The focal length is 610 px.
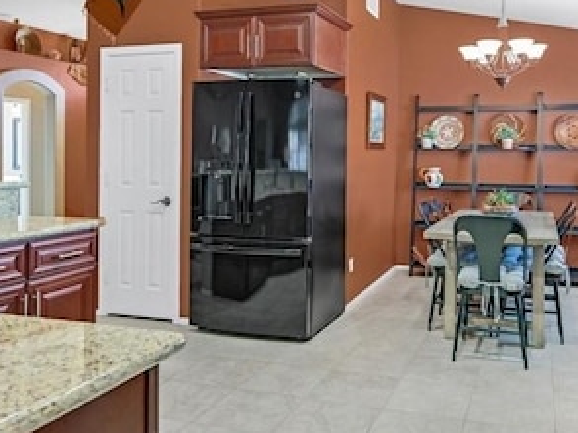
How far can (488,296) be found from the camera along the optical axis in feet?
13.5

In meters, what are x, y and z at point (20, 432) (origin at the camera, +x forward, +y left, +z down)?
(0.98, 0.38, 0.31)

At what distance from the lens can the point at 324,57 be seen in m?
4.25

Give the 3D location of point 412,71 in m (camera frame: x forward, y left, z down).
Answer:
(6.20, -1.31, -1.54)

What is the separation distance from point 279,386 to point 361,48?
2864 mm

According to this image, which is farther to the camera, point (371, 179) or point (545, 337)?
point (371, 179)

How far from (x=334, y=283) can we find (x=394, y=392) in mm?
1388

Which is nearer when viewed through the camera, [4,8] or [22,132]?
[4,8]

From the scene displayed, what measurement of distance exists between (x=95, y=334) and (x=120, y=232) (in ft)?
11.9

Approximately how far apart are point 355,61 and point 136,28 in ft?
5.70

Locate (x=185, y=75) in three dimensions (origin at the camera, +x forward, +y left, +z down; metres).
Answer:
(4.60, 0.76, -1.07)

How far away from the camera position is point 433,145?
20.1ft

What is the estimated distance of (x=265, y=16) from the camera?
4.22 m

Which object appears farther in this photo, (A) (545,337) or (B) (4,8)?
(B) (4,8)

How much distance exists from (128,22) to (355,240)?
2.53 metres

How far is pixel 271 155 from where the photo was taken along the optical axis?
13.4ft

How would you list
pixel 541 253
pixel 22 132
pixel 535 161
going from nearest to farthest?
1. pixel 541 253
2. pixel 535 161
3. pixel 22 132

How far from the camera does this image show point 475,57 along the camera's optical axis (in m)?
4.58

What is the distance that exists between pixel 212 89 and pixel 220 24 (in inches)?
21.8

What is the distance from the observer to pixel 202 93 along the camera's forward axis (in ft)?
13.9

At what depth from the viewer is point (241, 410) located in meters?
3.17

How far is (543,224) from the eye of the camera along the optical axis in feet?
13.8

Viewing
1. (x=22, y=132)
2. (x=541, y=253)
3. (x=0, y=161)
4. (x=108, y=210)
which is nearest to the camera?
(x=541, y=253)
